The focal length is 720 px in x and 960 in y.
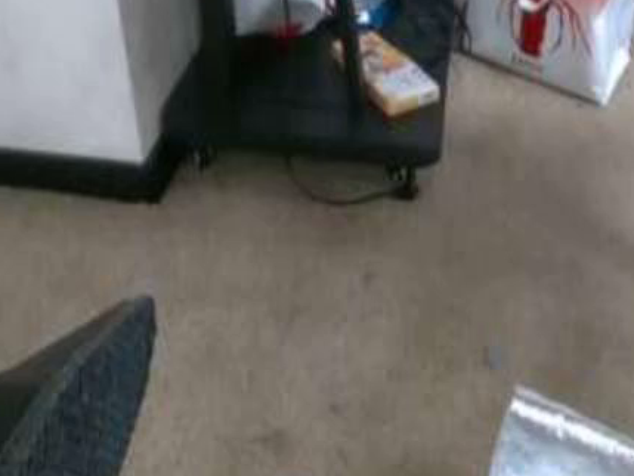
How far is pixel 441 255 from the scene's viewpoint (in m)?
0.985

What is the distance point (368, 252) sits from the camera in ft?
3.257

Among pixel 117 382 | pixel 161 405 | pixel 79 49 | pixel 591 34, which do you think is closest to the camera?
pixel 117 382

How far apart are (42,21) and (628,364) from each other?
2.691ft

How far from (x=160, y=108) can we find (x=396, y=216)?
0.373 metres

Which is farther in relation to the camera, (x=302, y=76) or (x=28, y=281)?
(x=302, y=76)

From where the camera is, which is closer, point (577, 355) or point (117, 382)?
point (117, 382)

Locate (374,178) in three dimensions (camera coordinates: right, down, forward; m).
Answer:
(0.092, -0.068, 1.115)

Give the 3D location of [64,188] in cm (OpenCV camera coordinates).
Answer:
(-36.7, -5.2, 109.1)

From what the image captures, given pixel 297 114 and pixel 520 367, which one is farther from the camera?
pixel 297 114

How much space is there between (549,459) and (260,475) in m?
0.422

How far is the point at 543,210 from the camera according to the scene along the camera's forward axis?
105.0cm

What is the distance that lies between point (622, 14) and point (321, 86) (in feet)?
1.807

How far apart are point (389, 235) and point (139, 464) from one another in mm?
427

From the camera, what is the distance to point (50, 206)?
1.082 meters

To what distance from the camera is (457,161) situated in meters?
1.138

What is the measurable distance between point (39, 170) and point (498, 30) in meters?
0.803

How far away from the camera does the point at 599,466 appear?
367mm

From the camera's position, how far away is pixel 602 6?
1188 millimetres

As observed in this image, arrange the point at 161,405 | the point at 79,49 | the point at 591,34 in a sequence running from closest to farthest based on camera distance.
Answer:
the point at 161,405 < the point at 79,49 < the point at 591,34

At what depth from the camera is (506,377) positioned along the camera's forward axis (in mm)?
826

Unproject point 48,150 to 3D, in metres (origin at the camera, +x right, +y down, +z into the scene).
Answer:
(-0.385, -0.093, 1.078)

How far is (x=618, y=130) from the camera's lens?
1.203m
